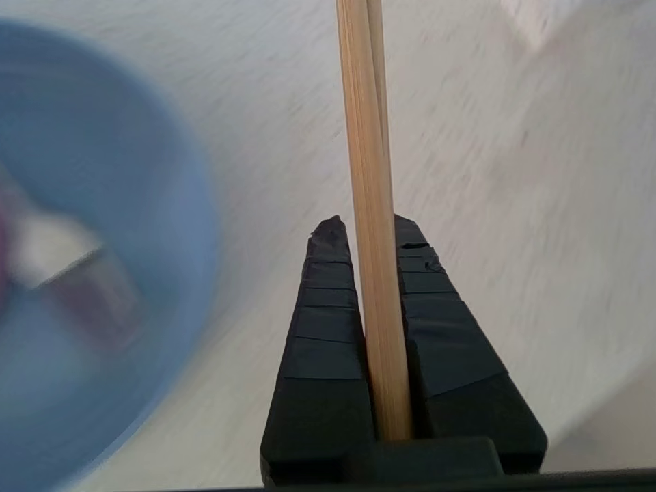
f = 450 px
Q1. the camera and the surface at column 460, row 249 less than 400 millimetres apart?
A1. yes

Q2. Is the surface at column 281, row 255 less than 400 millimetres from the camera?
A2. yes

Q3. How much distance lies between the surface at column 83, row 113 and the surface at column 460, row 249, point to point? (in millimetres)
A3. 180 millimetres

